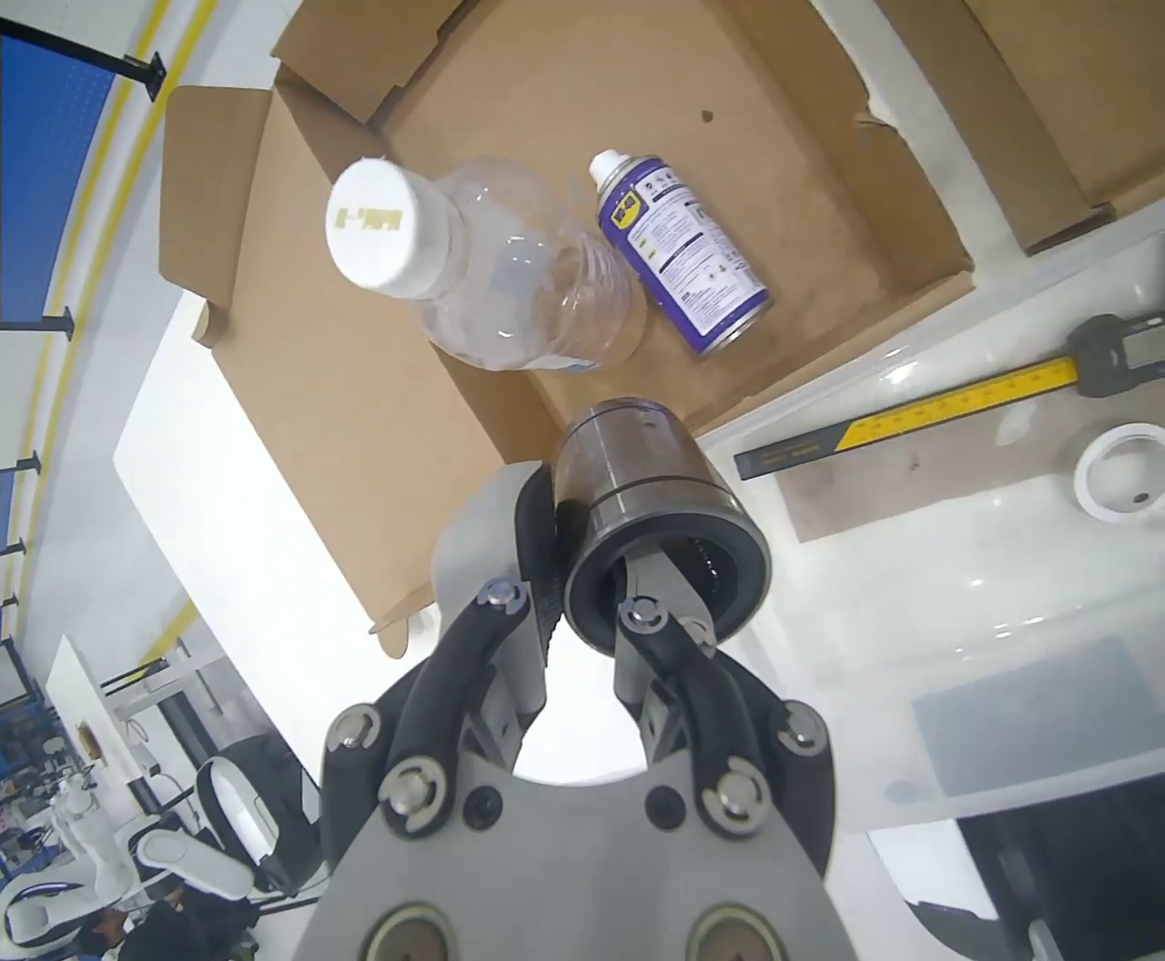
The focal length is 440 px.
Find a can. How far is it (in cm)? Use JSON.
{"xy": [683, 258], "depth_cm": 20.0}
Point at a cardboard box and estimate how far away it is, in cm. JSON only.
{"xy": [511, 111], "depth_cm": 25.1}
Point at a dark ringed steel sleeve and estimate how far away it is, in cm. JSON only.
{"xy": [635, 472], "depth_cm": 11.9}
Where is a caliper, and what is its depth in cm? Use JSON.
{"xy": [957, 402], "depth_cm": 20.4}
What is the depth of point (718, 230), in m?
0.203
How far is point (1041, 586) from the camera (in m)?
0.214
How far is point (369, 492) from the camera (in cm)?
33.8
